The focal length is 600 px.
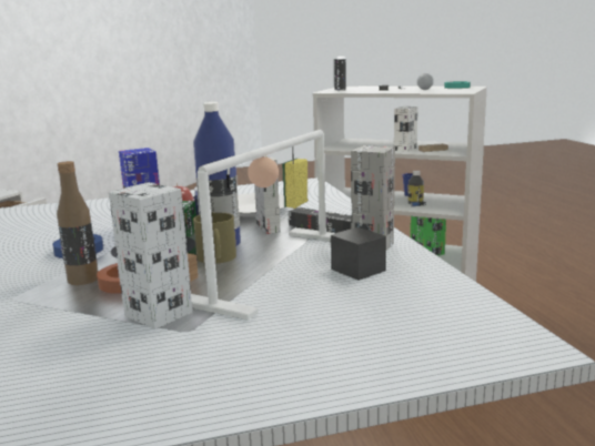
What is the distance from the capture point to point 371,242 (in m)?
1.123

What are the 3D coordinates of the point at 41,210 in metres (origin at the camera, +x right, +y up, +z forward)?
(-0.719, 0.036, 1.704)

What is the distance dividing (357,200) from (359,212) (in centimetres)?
2.6

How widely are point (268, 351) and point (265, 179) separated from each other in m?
0.341

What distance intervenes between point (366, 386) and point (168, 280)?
14.48 inches

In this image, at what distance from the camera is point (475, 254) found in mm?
2635

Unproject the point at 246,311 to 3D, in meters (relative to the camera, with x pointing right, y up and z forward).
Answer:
(-0.082, -0.144, 0.985)

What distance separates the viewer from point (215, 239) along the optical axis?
1.190m

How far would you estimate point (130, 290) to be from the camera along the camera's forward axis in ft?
3.206

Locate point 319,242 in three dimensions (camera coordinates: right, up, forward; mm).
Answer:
(48, -43, 1347)

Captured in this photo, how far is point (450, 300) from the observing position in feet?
3.375

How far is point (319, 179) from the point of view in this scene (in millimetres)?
1322

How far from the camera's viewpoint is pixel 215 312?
39.59 inches

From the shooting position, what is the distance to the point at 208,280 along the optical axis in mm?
1004

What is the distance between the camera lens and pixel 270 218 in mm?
1406

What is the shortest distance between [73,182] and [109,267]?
0.176 m

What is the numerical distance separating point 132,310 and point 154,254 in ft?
0.388
